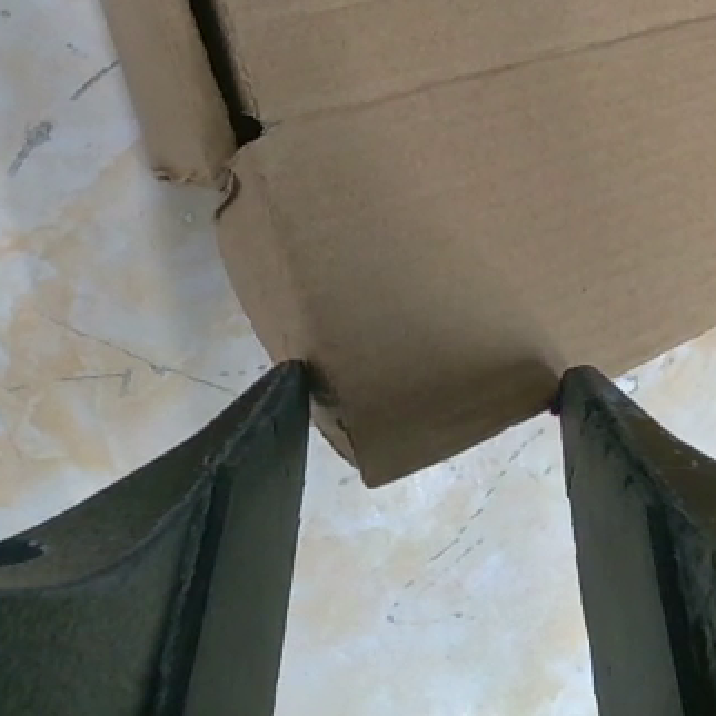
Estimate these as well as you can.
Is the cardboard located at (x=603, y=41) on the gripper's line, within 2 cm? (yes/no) no
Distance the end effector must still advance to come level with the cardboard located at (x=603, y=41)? 6.1 cm from the fingertips.
